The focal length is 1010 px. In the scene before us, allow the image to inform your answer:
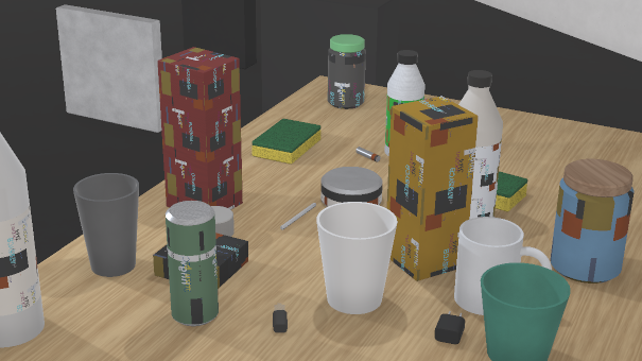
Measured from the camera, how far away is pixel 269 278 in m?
1.214

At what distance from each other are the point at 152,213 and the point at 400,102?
15.90 inches

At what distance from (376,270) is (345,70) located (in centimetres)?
62.9

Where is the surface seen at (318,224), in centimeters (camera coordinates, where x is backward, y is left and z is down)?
(-111.8, 0.2, 4.9)

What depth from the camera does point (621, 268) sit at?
1.222 meters

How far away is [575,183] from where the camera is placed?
1171 mm

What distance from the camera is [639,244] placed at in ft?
4.267

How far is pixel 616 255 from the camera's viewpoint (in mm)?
1197

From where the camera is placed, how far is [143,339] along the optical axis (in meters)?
1.097

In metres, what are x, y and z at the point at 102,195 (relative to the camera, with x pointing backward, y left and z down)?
(-1.229, 0.267, 0.019)

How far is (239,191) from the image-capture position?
1.379 meters

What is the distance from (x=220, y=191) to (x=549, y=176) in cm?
49.0

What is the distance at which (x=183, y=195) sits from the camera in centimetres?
135.4

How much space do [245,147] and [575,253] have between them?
1.892 feet

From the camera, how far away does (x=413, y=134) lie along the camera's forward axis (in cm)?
115.0

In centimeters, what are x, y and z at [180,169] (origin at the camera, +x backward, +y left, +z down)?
(-133.7, 18.6, -1.5)

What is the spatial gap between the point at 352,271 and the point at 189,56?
0.383 meters
